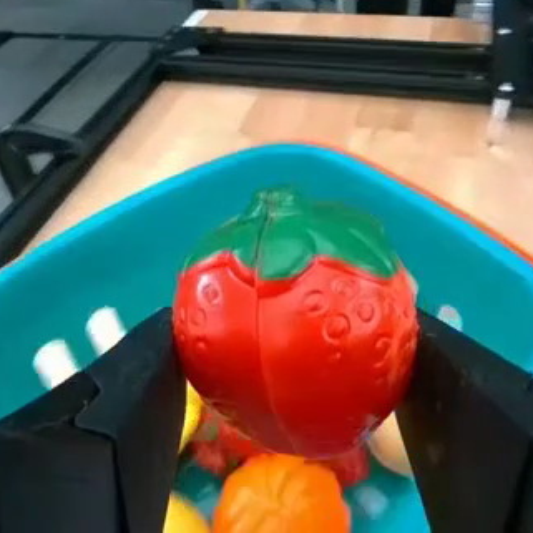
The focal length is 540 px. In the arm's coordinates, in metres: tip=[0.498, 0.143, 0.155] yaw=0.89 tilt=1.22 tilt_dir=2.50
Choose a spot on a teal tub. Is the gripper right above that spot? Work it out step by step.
Teal tub: at (110, 264)
Spot straight below the gripper: (292, 334)
Error right in the image ≈ -0.076 m
Error up in the image ≈ 0.103 m
Image right, in the arm's axes = (cos(yaw), sin(yaw)) = (cos(0.89), sin(0.89)) = (0.629, 0.777)
Image up, in the arm's axes = (-sin(yaw), cos(yaw)) = (-0.777, 0.629)
Move = error right · image right + error up · image up = -0.076 · (0.629, 0.777) + 0.103 · (-0.777, 0.629) = (-0.128, 0.006) m
Goal = tip + move = (0.498, 0.143) + (-0.128, 0.006) = (0.370, 0.149) m
Length of the move = √((-0.128)² + 0.006²) = 0.128 m
Lined up (within 0.02 m)? 0.128 ≥ 0.02, so no
